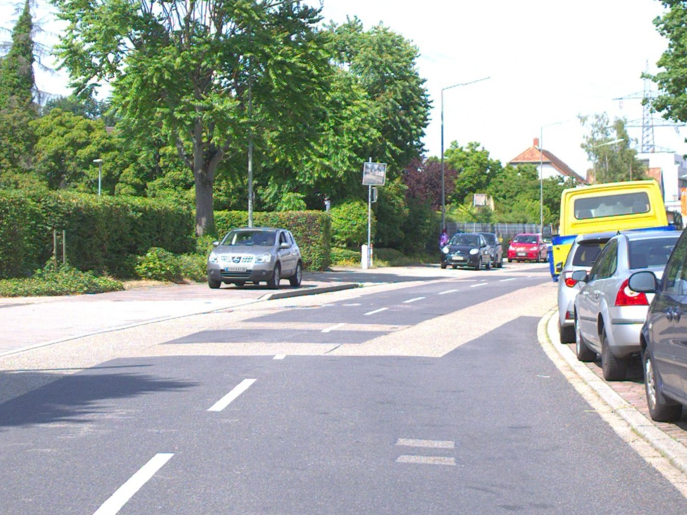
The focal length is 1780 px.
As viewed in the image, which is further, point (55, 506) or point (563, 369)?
point (563, 369)

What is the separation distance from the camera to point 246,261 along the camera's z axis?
4463 cm

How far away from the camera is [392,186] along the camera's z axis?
79.9 m

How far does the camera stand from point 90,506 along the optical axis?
9.32m

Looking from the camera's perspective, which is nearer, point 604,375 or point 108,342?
point 604,375

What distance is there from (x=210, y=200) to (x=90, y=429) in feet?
176

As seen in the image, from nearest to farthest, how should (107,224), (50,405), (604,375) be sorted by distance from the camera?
(50,405) → (604,375) → (107,224)

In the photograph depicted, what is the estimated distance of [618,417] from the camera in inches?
567

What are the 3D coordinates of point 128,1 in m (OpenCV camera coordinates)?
(-6.43, -7.61, 53.07)

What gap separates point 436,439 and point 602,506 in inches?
111

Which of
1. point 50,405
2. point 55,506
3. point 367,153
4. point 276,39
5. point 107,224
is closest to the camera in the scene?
point 55,506

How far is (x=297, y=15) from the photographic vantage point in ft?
186

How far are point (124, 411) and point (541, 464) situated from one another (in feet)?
13.1

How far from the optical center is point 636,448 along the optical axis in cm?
1255

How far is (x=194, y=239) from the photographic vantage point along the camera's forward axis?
54955 millimetres

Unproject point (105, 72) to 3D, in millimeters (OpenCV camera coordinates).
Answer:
(-7472, -5786, 55740)

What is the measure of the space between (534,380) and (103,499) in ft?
27.2

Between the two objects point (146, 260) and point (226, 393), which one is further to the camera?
point (146, 260)

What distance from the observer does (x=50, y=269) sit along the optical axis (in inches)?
1624

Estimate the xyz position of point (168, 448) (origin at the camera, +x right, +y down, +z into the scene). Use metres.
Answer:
(-1.16, 1.25, 11.73)

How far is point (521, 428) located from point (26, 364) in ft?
24.5

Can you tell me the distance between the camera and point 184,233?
53.6m

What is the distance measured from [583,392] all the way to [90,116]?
64.2m
